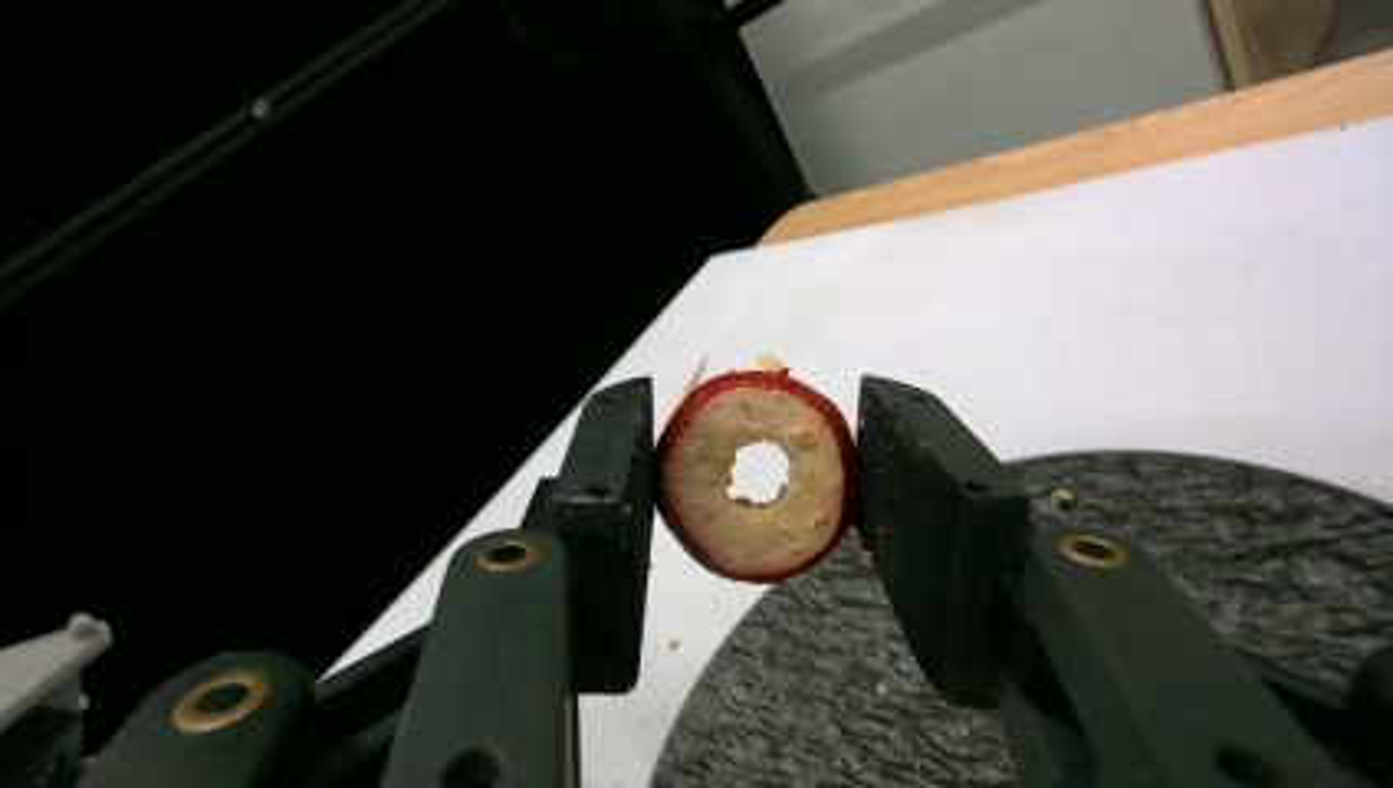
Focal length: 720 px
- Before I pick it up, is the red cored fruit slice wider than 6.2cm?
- no
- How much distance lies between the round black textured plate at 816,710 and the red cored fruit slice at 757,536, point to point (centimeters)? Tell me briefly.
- Close to 13.7cm.
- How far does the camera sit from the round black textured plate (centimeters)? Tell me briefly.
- Roughly 20.8cm.
